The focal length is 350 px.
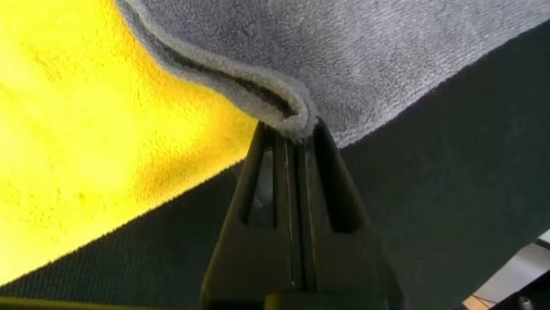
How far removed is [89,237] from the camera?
12.4 cm

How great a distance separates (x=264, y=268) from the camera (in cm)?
7.5

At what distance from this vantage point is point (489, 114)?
0.219 metres

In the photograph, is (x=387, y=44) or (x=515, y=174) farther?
(x=515, y=174)

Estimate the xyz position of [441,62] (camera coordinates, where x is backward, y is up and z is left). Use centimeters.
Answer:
(-16.9, 4.3, -7.7)

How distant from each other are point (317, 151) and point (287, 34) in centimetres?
5.3

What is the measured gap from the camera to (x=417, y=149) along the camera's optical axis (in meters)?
0.198

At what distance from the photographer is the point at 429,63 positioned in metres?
0.165

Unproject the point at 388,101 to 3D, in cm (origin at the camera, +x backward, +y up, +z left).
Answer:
(-16.0, 2.4, -5.0)

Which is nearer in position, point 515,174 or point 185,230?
point 185,230

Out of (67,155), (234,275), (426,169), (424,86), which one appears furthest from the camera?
(426,169)

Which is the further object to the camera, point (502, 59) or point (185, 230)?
point (502, 59)

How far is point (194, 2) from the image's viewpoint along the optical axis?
0.114 m

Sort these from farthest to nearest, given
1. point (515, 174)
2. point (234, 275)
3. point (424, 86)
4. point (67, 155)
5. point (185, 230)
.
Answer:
point (515, 174), point (424, 86), point (185, 230), point (67, 155), point (234, 275)

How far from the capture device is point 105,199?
12.4 cm

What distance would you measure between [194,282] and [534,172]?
242 millimetres

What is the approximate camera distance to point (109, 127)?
0.392 feet

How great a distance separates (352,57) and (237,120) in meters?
0.053

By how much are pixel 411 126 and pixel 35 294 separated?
0.612 ft

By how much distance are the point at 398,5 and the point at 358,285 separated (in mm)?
122

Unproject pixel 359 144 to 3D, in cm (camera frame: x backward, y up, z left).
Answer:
(-17.8, 0.5, -4.1)

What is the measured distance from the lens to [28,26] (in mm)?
102

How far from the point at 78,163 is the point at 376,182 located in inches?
5.58
